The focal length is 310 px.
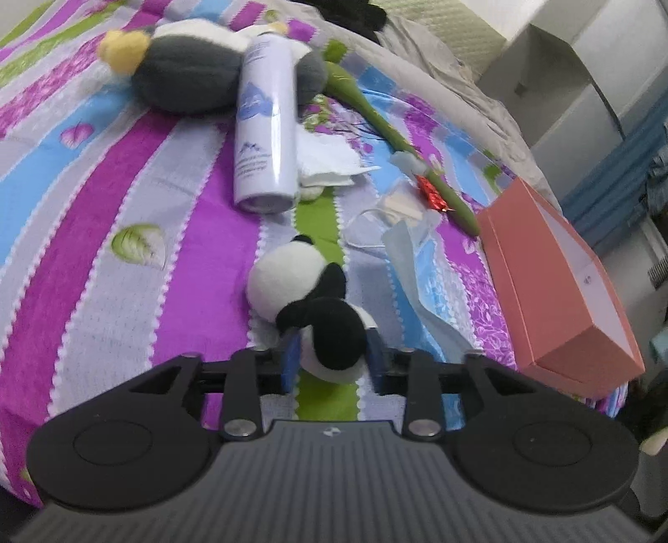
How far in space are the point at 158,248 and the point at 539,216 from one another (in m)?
0.466

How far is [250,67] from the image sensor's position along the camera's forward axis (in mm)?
273

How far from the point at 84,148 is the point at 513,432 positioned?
359 mm

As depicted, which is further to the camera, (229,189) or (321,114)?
(321,114)

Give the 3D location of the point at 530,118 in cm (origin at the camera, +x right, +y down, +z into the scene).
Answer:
(142.5, -103.6, 174.3)

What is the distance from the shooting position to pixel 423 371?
87 millimetres

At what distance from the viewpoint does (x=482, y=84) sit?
177.6 centimetres

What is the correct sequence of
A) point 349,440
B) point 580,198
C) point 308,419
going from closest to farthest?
point 349,440, point 308,419, point 580,198

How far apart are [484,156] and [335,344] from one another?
0.729 meters

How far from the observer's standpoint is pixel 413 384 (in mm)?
79

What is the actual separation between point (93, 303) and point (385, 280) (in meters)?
0.262

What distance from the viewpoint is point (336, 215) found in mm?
337

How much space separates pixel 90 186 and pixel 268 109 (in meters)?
0.178

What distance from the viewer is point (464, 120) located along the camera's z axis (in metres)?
0.691

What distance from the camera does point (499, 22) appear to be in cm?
142.5

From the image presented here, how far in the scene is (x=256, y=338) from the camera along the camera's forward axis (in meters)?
0.207

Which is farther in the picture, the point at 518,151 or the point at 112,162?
the point at 518,151

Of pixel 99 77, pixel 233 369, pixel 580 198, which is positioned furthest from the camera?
pixel 580 198

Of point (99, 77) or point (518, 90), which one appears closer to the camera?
point (99, 77)

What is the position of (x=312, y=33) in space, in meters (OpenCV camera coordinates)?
(-0.043, -0.483, 0.529)

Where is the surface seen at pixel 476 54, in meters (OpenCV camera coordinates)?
(0.960, -1.389, 1.578)

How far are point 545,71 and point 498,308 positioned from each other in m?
2.366

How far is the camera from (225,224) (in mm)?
253
